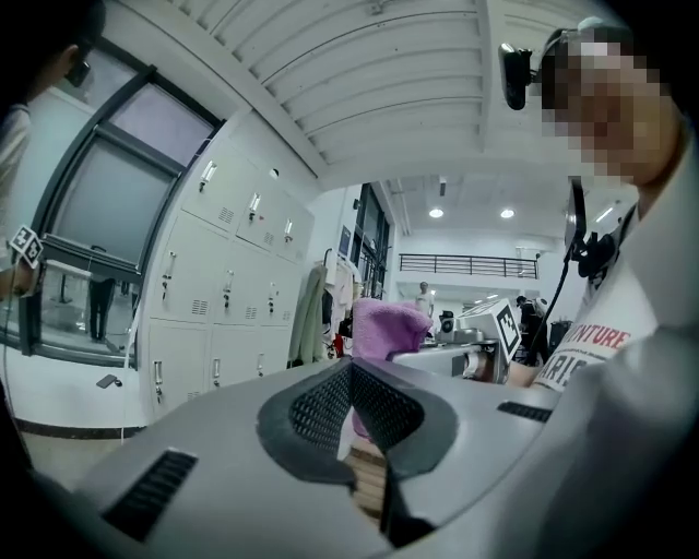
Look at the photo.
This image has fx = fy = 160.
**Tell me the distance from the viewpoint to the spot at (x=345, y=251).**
Around 283.4 cm

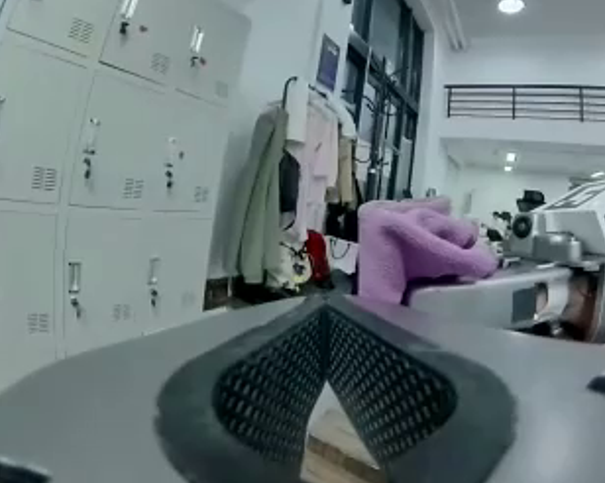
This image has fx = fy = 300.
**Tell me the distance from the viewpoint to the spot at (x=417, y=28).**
Around 473.7 cm

